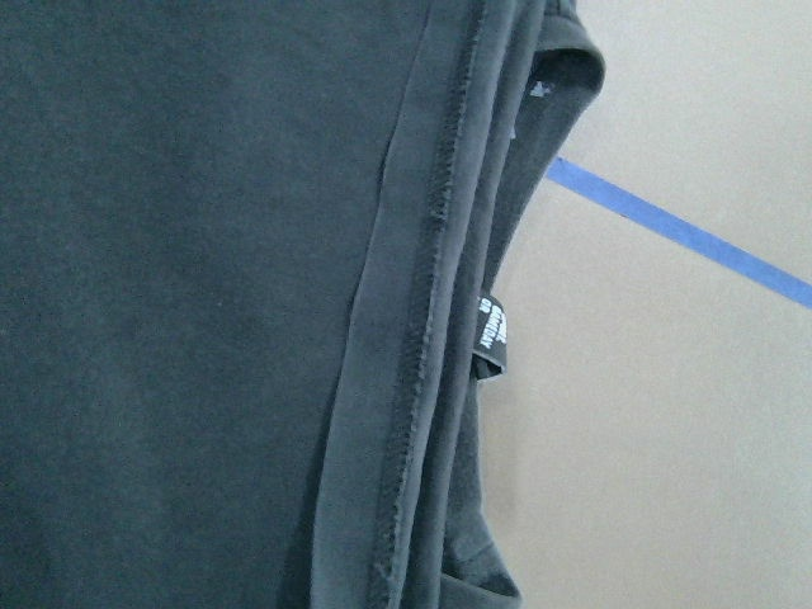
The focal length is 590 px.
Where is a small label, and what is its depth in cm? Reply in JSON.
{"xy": [491, 320], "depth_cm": 18.9}
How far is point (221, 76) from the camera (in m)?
0.173
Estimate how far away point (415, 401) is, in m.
0.173
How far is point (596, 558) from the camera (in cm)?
19.7
